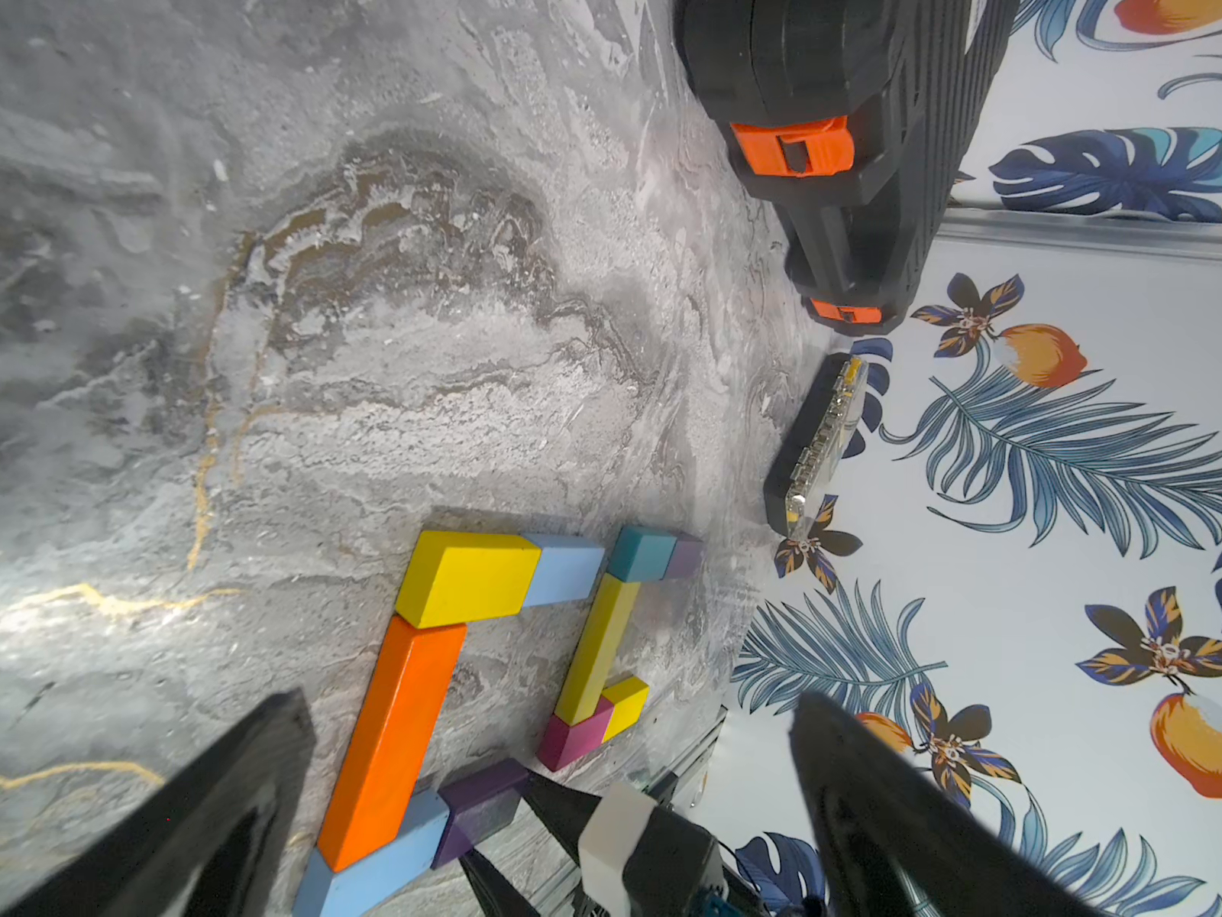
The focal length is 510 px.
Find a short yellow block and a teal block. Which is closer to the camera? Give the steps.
Short yellow block: pixel (467, 581), depth ≈ 19.4 cm
Teal block: pixel (645, 545), depth ≈ 31.7 cm
Comparison: 19.4 < 31.7
Closer to the camera: short yellow block
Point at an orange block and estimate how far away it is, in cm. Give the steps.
Pixel: (405, 689)
Opposite edges: (348, 865), (427, 628)
Span in the image = √((427 - 348)² + (865 - 628)²) = 250 px
Real span ≈ 9.3 cm
Depth = focal length · real span / span in the image = 510 · 9.3 / 250 = 19.0 cm
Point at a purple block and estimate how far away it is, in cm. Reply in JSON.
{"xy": [482, 797], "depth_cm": 25.9}
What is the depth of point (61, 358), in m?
0.101
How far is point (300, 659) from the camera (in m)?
0.165
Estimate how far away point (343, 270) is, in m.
0.139
